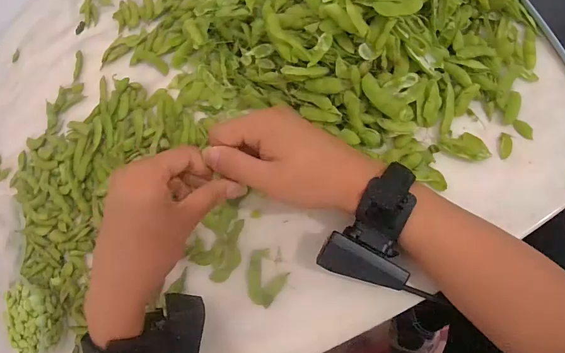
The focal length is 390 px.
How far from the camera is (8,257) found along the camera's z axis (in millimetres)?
416

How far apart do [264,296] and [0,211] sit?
1.315ft

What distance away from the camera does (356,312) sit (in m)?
0.32

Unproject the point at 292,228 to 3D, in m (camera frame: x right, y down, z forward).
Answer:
(0.009, 0.046, 0.342)

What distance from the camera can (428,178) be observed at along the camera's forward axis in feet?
1.05

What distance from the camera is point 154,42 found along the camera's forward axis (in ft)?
1.40

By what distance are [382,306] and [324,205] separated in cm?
11.7

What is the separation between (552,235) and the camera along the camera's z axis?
42.0 centimetres

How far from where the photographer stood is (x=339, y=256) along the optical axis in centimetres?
30.1

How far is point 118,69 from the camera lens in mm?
436

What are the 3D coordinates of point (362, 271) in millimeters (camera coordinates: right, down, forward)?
(64, 74, 296)

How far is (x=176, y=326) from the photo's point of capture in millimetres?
262

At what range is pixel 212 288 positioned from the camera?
13.45 inches

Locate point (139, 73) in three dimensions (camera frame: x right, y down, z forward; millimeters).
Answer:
(-166, -124, 424)

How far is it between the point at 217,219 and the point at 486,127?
265 mm
